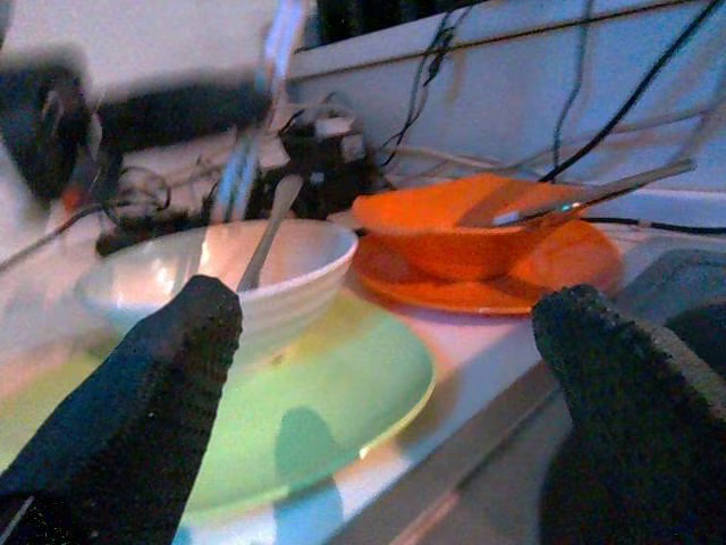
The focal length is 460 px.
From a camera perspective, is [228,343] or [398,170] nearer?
[228,343]

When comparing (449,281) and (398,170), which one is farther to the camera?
(398,170)

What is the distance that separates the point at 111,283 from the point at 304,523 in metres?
0.172

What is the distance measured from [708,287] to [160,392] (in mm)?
378

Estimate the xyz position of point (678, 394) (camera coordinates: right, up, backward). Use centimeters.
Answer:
(4.4, -1.7, -6.2)

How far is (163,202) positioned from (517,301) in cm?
54.0

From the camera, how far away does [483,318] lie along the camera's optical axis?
1.006 feet

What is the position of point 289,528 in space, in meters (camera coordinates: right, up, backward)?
(-0.027, -0.096, -0.168)

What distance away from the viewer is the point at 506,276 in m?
0.356

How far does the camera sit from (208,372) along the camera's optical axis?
0.262ft

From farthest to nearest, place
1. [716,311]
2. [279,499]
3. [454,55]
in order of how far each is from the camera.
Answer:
1. [454,55]
2. [716,311]
3. [279,499]

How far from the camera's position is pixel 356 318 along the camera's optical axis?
30.1 centimetres

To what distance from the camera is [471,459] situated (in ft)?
0.626

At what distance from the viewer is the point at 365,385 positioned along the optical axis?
23.3 centimetres

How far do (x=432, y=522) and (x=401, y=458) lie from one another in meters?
0.034

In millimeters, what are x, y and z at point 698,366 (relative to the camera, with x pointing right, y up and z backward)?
(48, -13, -64)

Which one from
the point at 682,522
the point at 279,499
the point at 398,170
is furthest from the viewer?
the point at 398,170

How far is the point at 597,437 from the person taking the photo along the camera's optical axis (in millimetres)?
78

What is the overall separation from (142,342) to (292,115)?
72.7cm

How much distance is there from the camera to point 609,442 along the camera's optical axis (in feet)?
0.246

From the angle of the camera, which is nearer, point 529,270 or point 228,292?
point 228,292

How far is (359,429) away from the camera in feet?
0.658

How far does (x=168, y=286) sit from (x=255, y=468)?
143 millimetres
